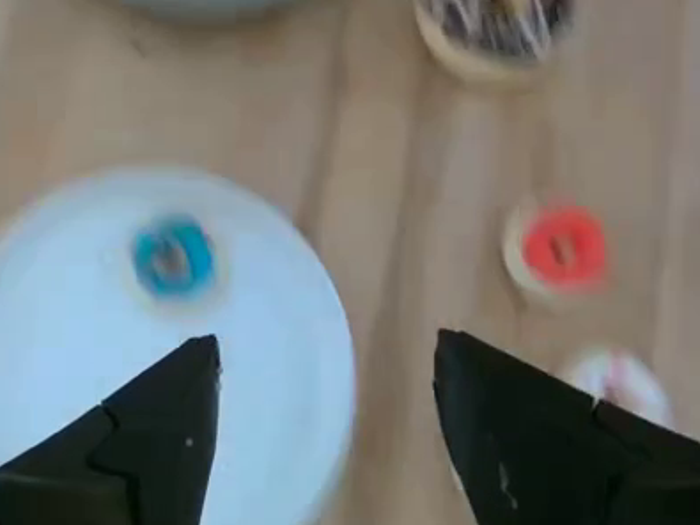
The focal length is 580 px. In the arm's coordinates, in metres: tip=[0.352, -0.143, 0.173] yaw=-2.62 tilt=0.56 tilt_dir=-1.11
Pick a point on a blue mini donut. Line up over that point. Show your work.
Blue mini donut: pixel (172, 256)
Spot straight below the gripper: (277, 360)
Error right in the picture ≈ -0.051 m
Error up in the picture ≈ 0.050 m
Picture right, in the arm's axes = (cos(yaw), sin(yaw)) = (cos(-2.62), sin(-2.62)) = (-0.867, -0.498)
Picture up, in the arm's axes = (-sin(yaw), cos(yaw)) = (0.498, -0.867)
Move = error right × picture right + error up × picture up = -0.051 × (-0.867, -0.498) + 0.050 × (0.498, -0.867) = (0.069, -0.018) m
Goal = tip + move = (0.352, -0.143) + (0.069, -0.018) = (0.421, -0.161) m
Distance to move = √(0.069² + (-0.018)²) = 0.071 m
Lined up before moving (within 0.02 m)? 0.071 ≥ 0.02, so no
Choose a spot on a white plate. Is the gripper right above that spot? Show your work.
White plate: pixel (54, 385)
Spot straight below the gripper: (277, 360)
Error right in the picture ≈ -0.109 m
Error up in the picture ≈ -0.013 m
Picture right, in the arm's axes = (cos(yaw), sin(yaw)) = (cos(-2.62), sin(-2.62)) = (-0.867, -0.498)
Picture up, in the arm's axes = (-sin(yaw), cos(yaw)) = (0.498, -0.867)
Move = error right × picture right + error up × picture up = -0.109 × (-0.867, -0.498) + (-0.013) × (0.498, -0.867) = (0.088, 0.066) m
Goal = tip + move = (0.352, -0.143) + (0.088, 0.066) = (0.440, -0.077) m
Distance to move = √(0.088² + 0.066²) = 0.110 m
Lined up (within 0.02 m)? 0.110 ≥ 0.02, so no
